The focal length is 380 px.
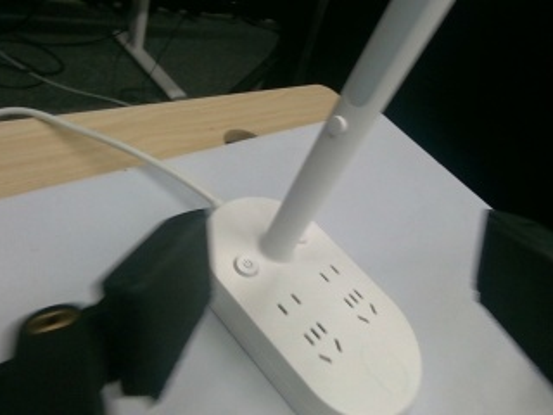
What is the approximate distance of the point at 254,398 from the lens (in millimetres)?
221

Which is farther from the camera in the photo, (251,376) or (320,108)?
(320,108)

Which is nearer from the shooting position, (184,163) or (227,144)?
(184,163)

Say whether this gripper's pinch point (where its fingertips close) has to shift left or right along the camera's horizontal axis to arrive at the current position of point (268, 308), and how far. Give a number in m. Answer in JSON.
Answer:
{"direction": "left", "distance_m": 0.024}

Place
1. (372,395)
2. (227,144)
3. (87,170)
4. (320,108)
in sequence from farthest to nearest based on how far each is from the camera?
(320,108) > (227,144) > (87,170) > (372,395)

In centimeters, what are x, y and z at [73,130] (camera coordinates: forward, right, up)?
(33.3, -17.1, 6.5)

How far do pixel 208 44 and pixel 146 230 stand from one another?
191.9cm

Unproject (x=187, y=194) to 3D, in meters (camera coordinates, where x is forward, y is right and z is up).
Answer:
(0.311, -0.071, 0.010)

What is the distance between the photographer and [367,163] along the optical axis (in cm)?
44.7

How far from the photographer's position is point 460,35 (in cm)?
78.1

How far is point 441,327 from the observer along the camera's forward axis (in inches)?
12.20

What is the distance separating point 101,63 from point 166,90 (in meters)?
0.285

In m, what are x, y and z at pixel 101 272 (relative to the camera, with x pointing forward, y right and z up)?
(0.242, -0.108, -0.040)

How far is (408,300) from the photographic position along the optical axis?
0.318 meters

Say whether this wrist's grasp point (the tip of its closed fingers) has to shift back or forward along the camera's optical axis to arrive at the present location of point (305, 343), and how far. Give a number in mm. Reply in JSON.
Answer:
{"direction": "forward", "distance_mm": 109}

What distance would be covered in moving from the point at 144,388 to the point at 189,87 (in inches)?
66.60

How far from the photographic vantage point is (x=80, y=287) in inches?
9.11

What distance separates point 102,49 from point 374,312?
69.49 inches

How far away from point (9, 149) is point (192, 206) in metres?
0.147

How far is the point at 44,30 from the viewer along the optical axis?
1.589m

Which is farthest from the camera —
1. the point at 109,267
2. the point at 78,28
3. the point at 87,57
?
the point at 78,28

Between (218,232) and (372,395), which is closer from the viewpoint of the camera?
(372,395)

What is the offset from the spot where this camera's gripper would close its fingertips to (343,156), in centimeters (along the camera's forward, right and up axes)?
(8.2, 1.5, 3.4)

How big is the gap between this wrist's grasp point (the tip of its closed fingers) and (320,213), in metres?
0.244

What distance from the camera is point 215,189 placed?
1.077 ft

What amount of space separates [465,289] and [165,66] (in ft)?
5.360

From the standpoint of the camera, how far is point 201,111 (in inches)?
17.12
